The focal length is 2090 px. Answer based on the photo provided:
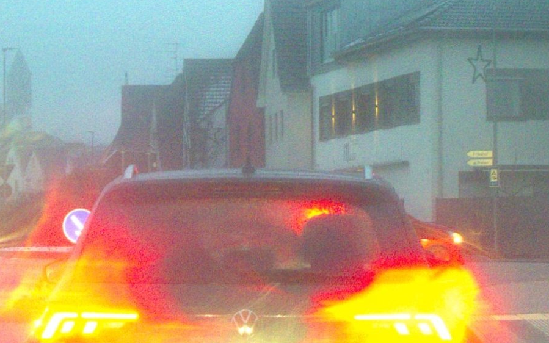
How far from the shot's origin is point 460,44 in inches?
2732

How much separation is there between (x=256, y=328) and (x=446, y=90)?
2445 inches

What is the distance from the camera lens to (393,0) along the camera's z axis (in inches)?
3112

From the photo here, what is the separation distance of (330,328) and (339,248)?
305 millimetres

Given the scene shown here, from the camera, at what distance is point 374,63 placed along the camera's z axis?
7739cm

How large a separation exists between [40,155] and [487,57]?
4507 cm

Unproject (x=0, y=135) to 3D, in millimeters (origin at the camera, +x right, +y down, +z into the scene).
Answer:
(-3359, -443, 25645)

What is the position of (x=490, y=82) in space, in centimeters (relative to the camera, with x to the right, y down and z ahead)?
(714, -290, 6954)

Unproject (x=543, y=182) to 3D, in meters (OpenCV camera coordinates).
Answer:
(8.91, 0.36, 69.84)

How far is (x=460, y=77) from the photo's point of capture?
2732 inches

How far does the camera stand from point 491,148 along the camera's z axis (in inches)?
2630

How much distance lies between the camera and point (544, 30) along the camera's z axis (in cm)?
6994

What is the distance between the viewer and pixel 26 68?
25.8 m

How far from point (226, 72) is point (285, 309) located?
896 millimetres

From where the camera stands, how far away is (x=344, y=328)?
25.2ft

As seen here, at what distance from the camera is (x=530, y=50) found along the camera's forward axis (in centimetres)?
6999
